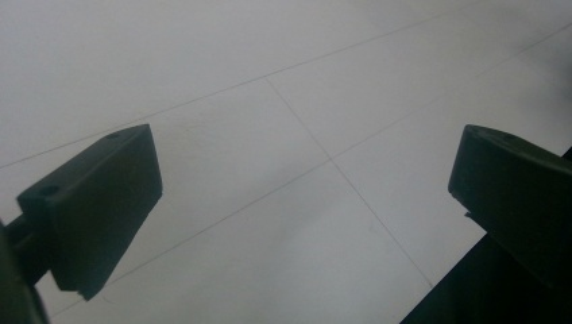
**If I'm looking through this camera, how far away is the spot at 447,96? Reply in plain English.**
11.3 inches from the camera.

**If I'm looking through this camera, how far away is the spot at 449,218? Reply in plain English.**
8.5 inches from the camera.

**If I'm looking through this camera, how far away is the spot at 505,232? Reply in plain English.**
2.9 inches from the camera.

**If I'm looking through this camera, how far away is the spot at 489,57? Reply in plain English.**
13.3 inches from the camera.

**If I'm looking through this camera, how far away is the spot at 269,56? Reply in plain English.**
10.4 inches from the camera.

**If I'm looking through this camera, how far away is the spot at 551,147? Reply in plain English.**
11.0 inches from the camera.

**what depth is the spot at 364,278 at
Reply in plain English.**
The spot at 364,278 sits about 7.1 inches away.

